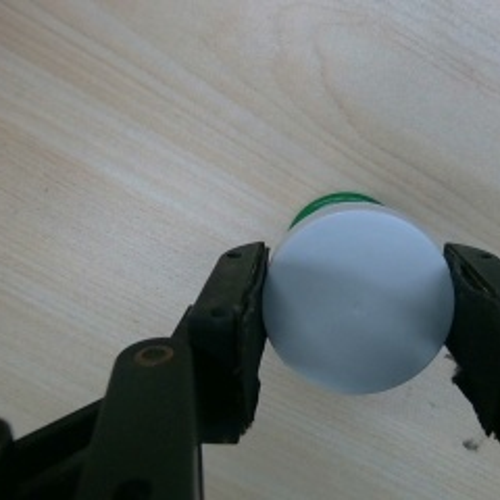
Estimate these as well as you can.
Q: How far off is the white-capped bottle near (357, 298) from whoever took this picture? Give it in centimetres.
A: 8.9cm
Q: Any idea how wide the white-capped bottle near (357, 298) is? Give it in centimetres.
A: 3.9cm
